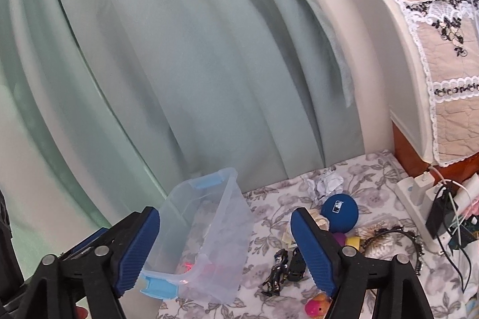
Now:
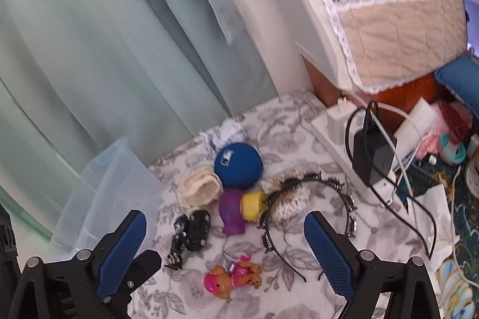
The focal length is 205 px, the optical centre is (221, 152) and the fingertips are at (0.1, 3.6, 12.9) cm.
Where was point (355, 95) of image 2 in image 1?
[434, 168]
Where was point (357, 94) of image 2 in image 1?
[435, 167]
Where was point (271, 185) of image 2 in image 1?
[366, 232]
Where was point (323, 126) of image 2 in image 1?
[405, 188]
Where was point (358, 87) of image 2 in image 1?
[436, 162]
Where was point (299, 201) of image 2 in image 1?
[386, 247]
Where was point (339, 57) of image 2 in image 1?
[429, 138]
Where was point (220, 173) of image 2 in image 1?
[330, 218]
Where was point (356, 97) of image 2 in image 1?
[436, 171]
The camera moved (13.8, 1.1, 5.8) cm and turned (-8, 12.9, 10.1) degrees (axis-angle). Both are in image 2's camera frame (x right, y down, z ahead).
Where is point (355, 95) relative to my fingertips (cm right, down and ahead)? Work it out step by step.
Match in image 1: (434, 168)
Lens distortion: too large to triangulate
Depth by eye ≈ 24.9 cm
Right of the camera ≈ 19.8 cm
Down from the camera ≈ -8.4 cm
Offset = (right, down, depth) − fingertips = (19.8, -8.4, 24.9) − (0.1, 3.6, 12.9) = (19.7, -12.0, 12.0) cm
Is that point where the fingertips would close? no
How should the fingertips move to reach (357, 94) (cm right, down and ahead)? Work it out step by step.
Match in image 1: (435, 167)
Lens distortion: too large to triangulate
Depth by eye ≈ 24.6 cm
Right of the camera ≈ 20.2 cm
Down from the camera ≈ -8.6 cm
Offset = (right, down, depth) − fingertips = (20.2, -8.6, 24.6) − (0.1, 3.6, 12.9) = (20.1, -12.2, 11.7) cm
Is that point where the fingertips would close? no
